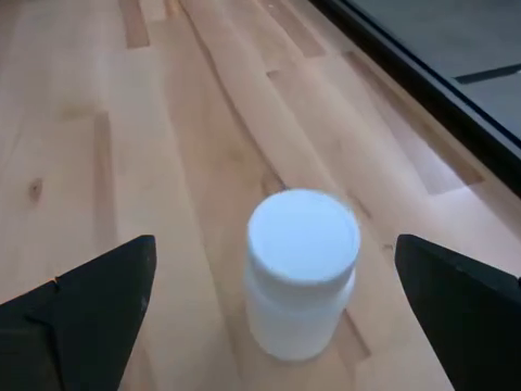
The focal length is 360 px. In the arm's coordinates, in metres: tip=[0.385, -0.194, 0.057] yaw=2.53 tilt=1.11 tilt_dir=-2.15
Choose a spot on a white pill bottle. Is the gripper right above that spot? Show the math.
White pill bottle: at (303, 232)
Going straight down, the gripper lands at: (285, 255)
Error right in the image ≈ 0.005 m
Error up in the image ≈ 0.006 m
Image right, in the arm's axes = (cos(yaw), sin(yaw)) = (cos(2.53), sin(2.53)) = (-0.819, 0.574)
Image up, in the arm's axes = (-sin(yaw), cos(yaw)) = (-0.574, -0.819)
Move = error right × image right + error up × image up = 0.005 × (-0.819, 0.574) + 0.006 × (-0.574, -0.819) = (-0.008, -0.002) m
Target = tip + move = (0.385, -0.194) + (-0.008, -0.002) = (0.377, -0.196) m
Distance to move = √((-0.008)² + (-0.002)²) = 0.008 m
Lined up (within 0.02 m)? 0.008 < 0.02, so yes
